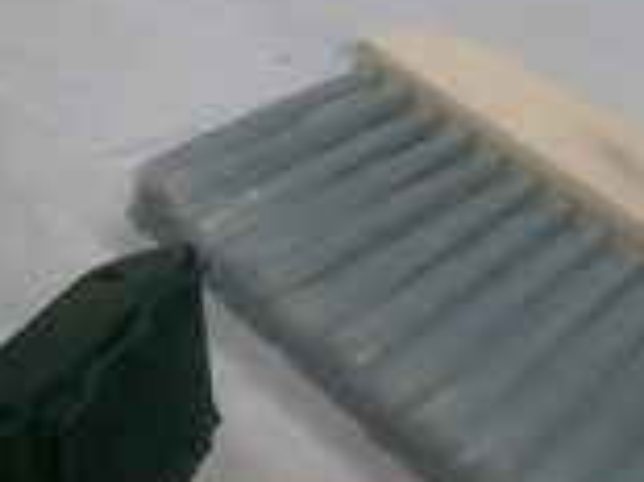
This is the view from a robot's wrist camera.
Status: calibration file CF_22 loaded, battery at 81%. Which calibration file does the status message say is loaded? The loaded calibration file is CF_22.
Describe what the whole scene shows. A brush with thick grey bristles and a pale, cream-coloured back lies on a whitish surface. A dark, angular piece that looks like a gripper finger comes in from the lower left, close to the bristle tips. The picture is rather blurry.
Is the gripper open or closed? It can't be told from this photo, because only one dark finger is in view.
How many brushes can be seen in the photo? One brush
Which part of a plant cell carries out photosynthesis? Photosynthesis takes place in the chloroplasts.
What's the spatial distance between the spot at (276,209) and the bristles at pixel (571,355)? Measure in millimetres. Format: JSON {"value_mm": 62}
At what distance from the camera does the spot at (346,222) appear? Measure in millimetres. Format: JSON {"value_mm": 176}
